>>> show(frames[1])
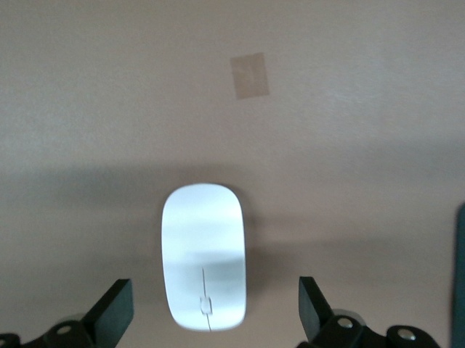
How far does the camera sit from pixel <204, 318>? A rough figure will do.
I'd say 21 cm.
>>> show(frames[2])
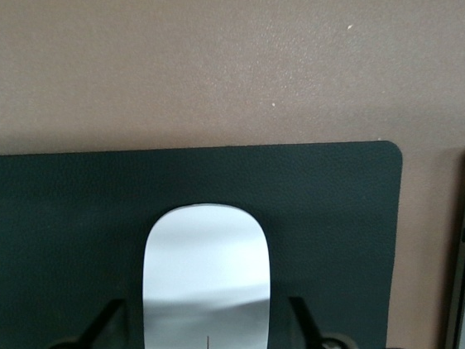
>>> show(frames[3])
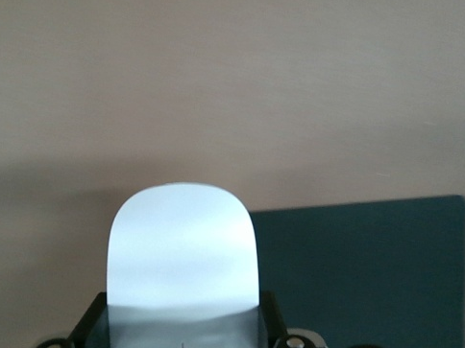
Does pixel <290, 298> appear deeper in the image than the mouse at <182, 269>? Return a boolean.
True
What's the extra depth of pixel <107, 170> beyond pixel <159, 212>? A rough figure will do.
Depth difference is 10 cm.
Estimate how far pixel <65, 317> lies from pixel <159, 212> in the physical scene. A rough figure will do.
Estimated: 16 cm.
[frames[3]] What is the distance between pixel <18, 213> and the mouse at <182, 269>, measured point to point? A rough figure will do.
The distance is about 15 cm.
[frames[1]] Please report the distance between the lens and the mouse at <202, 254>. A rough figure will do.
It's roughly 20 cm from the lens.
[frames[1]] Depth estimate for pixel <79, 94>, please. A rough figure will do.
Its depth is about 20 cm.
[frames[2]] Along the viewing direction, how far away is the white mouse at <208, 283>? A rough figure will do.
The white mouse at <208, 283> sits about 15 cm away.
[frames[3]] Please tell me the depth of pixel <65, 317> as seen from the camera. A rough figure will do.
The depth is 25 cm.
